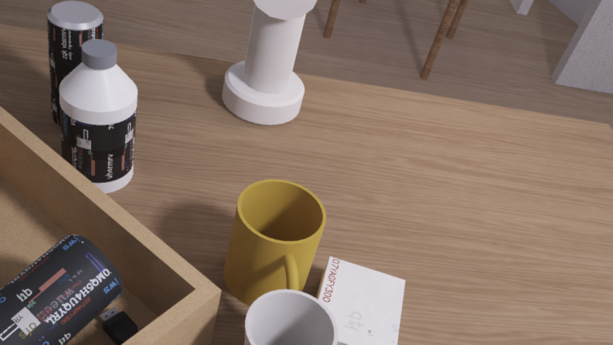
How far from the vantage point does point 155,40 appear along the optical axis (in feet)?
6.77

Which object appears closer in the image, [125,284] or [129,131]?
[125,284]

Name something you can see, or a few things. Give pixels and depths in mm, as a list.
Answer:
- plug (118, 326): 523 mm
- bottle (99, 118): 583 mm
- mug (266, 256): 537 mm

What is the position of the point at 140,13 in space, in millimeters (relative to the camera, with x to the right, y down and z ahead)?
(-560, -537, 2166)

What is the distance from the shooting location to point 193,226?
2.098ft

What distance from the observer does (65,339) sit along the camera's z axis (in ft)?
1.51

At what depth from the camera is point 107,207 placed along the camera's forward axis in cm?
53.3

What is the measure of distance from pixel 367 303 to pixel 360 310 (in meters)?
0.01

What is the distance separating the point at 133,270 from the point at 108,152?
0.13 m

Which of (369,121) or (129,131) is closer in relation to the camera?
(129,131)

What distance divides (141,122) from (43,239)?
20.3cm

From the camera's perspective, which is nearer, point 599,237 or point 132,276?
point 132,276

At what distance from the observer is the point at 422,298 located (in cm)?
63.4

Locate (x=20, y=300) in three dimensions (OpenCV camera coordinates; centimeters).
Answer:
(-19.7, 8.8, 44.3)

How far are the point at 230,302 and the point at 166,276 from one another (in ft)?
0.29

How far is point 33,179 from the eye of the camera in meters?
0.59

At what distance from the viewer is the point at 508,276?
683 millimetres

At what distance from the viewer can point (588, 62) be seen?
7.782 ft
